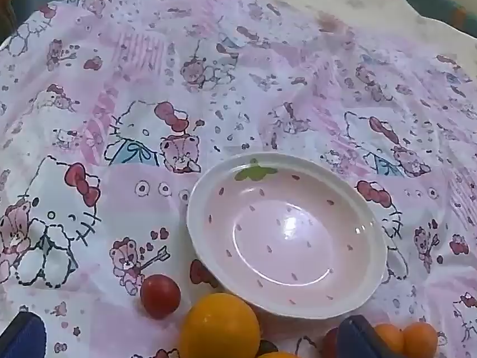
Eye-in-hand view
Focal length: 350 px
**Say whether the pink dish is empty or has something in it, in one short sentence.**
The pink dish is empty.

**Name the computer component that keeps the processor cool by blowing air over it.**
The fan

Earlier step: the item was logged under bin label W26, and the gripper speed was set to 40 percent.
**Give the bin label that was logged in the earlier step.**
W26

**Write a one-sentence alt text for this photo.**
A pink strawberry-themed dish sits on a cartoon cat print cloth, with round red and orange produce along the near edge.

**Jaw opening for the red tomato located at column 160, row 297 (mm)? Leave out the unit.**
31

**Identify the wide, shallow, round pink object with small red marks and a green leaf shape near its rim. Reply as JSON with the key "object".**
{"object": "plate"}

